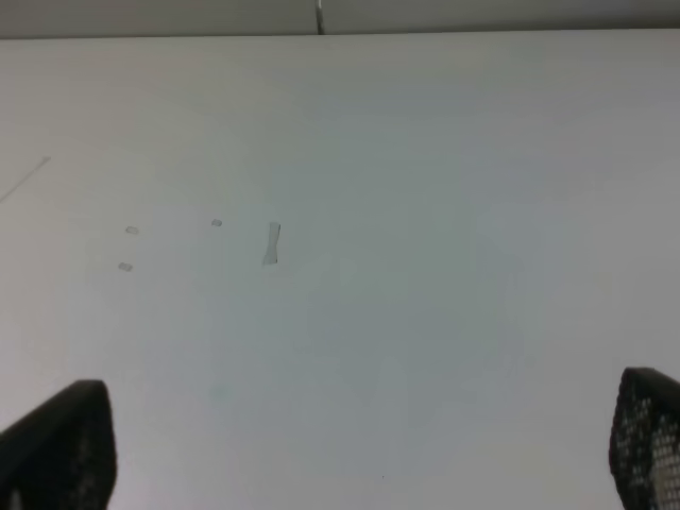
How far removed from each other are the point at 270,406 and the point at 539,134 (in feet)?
1.11

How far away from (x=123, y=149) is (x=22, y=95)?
14.3 centimetres

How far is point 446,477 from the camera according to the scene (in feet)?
1.25

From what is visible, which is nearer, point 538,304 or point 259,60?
point 538,304

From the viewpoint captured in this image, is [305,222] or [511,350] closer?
[511,350]

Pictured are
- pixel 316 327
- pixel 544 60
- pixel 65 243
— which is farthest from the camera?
pixel 544 60

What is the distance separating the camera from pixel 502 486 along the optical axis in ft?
1.23

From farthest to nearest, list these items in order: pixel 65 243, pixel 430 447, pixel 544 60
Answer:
1. pixel 544 60
2. pixel 65 243
3. pixel 430 447

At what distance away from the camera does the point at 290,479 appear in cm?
38.2

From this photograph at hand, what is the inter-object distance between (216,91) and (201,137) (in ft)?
0.23

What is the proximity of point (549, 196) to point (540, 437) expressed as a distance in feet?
0.69

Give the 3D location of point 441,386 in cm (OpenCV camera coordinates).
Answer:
(6.4, 8.4, 41.8)

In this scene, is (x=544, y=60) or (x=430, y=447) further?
(x=544, y=60)

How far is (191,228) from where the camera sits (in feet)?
1.69

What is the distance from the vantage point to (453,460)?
15.22 inches

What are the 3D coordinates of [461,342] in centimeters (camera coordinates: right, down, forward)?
(8.1, 5.9, 43.9)

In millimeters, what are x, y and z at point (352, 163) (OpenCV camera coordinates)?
(9, -80, 558)

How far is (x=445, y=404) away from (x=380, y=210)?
174mm

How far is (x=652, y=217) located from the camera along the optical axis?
507 millimetres

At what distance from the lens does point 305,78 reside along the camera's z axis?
25.21 inches

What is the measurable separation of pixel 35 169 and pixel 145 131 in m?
0.10

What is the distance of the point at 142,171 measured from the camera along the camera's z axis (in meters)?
0.56

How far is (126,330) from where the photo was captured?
1.489 ft
